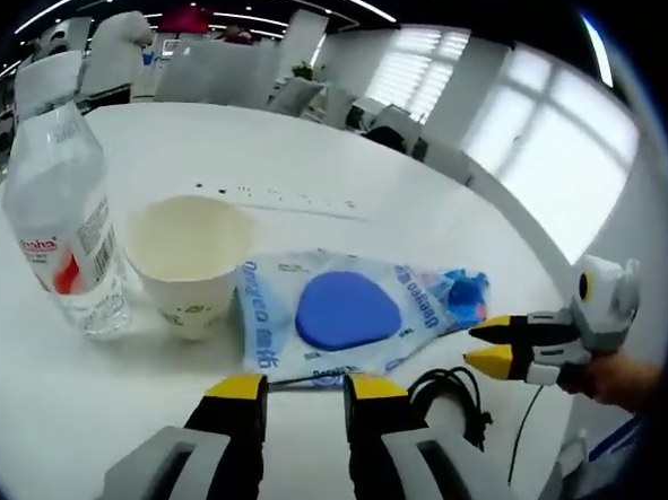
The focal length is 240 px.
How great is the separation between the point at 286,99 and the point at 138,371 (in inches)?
68.09

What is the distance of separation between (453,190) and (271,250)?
2.722 ft

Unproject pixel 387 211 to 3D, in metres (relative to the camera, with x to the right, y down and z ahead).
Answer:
(0.097, -0.070, 0.429)

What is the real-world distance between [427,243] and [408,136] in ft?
7.451

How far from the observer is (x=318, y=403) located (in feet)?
0.503

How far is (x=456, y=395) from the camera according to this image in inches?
7.71

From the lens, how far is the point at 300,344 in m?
0.172

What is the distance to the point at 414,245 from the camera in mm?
377

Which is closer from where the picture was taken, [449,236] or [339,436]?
[339,436]

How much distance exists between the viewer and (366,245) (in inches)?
12.73

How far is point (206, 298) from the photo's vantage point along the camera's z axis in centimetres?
11.8

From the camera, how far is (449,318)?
25.9 centimetres

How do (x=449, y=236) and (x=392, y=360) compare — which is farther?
(x=449, y=236)

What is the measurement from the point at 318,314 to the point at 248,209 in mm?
168

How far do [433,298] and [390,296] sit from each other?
56mm

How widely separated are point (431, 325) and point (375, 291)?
7.8 centimetres

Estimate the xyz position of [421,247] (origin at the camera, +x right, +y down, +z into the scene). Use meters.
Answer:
(0.145, -0.005, 0.382)

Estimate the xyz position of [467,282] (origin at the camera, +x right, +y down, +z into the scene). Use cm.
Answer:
(18.1, 4.2, 28.7)

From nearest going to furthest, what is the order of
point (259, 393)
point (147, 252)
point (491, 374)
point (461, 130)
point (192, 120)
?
point (259, 393), point (147, 252), point (491, 374), point (192, 120), point (461, 130)

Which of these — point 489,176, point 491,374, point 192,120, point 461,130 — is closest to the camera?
point 491,374

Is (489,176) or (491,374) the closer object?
(491,374)

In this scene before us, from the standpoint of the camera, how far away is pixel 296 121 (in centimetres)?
70.2

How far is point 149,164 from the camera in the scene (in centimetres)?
28.0
